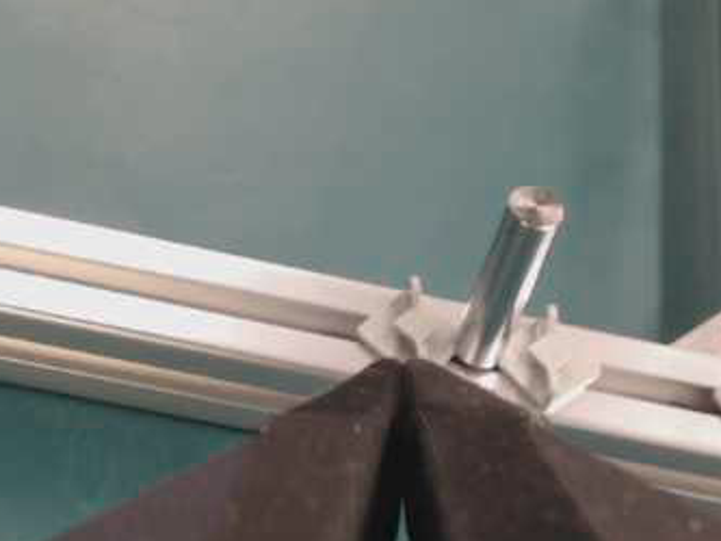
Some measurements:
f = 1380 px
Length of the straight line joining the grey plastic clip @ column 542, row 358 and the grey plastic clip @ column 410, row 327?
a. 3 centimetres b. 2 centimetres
a. 3 centimetres
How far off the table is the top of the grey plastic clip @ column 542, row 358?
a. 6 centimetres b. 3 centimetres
b. 3 centimetres
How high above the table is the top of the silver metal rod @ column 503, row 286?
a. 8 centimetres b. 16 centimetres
a. 8 centimetres
